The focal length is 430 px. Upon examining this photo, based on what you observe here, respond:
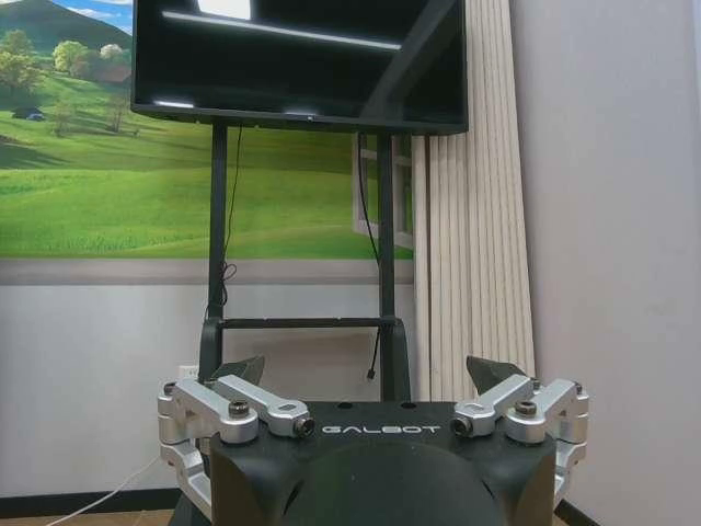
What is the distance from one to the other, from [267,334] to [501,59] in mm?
1202

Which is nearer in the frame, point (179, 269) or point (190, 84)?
point (190, 84)

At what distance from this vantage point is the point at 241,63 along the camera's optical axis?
1211 millimetres

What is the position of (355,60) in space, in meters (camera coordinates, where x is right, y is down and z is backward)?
(0.028, -0.609, -1.272)

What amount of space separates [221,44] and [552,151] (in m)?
1.023

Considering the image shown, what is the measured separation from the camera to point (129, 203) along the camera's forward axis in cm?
139.0

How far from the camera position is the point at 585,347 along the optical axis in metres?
1.186

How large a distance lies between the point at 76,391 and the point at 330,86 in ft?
3.986

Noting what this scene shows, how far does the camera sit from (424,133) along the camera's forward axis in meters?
1.335

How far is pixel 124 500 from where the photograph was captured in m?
1.314

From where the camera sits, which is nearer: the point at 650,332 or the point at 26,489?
the point at 650,332

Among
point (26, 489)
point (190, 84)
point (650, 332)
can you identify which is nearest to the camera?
point (650, 332)

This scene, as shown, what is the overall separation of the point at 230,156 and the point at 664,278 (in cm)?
126.1

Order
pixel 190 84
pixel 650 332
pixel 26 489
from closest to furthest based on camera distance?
pixel 650 332 < pixel 190 84 < pixel 26 489

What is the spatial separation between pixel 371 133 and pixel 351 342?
0.679 m

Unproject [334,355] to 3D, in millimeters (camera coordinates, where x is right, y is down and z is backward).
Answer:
(-38, 297, -1433)

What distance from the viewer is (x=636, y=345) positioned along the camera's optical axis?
3.322 feet

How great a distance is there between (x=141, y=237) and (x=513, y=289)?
1211 mm

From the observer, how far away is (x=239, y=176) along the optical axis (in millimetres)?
1441

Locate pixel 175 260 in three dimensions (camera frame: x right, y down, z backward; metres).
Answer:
(-0.552, -0.020, -1.394)

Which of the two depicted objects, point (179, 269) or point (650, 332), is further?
point (179, 269)

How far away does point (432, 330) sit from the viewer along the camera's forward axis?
53.02 inches

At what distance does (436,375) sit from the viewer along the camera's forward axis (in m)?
1.337
